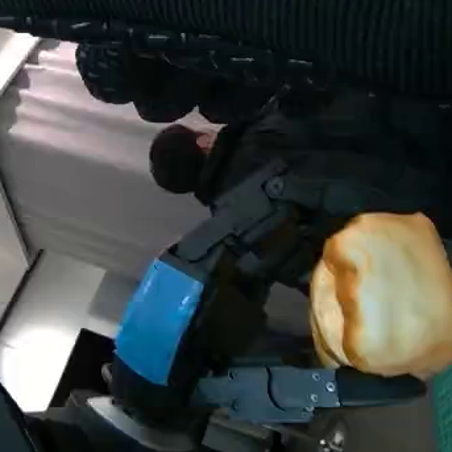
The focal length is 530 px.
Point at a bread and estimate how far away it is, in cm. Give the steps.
Location: (390, 295)
Edge pixels: (386, 214), (386, 376)
Size in pixels = 376 - 214 = 162 px
Physical size ~ 5.6 cm
Depth = focal length * physical size / size in pixels = 530 * 5.6 / 162 = 18.3 cm
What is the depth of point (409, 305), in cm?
17.8
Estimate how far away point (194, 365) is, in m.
0.22
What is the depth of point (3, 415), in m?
0.18
